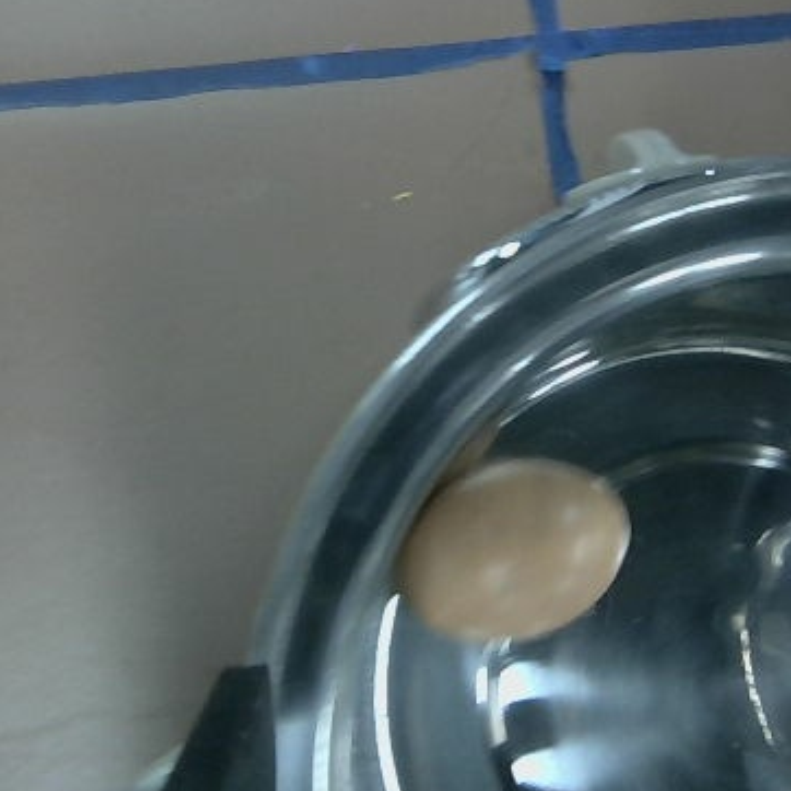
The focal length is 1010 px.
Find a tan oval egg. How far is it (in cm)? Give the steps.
Pixel: (518, 545)
Opposite edges: (400, 549), (626, 549)
Apparent size = 626 - 400 = 226 px
Actual size ≈ 5.2 cm
Distance = focal length × actual size / apparent size = 1010 × 5.2 / 226 = 23.2 cm
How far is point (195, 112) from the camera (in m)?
0.346
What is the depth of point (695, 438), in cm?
28.6
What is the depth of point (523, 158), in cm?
35.2
